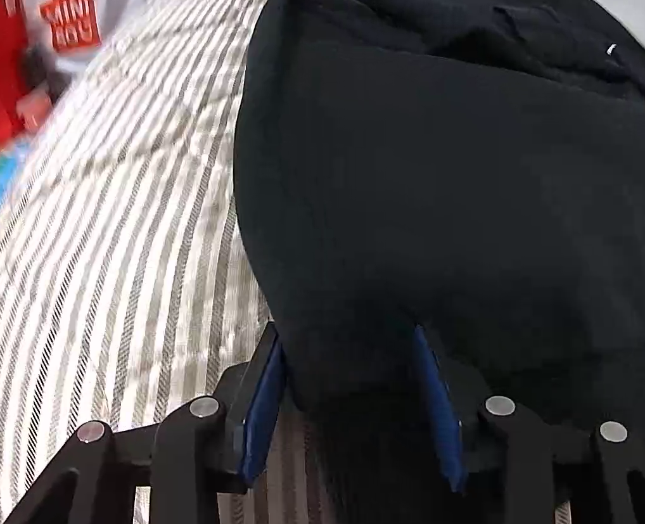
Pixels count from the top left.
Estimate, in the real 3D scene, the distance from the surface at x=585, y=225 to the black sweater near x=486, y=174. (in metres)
0.053 m

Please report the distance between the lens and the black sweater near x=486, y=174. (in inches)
6.2 in

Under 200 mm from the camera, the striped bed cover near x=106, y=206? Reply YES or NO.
YES

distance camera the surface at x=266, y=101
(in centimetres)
16.5 cm

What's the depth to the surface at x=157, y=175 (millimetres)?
164 mm

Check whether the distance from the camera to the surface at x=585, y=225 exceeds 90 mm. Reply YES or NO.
YES

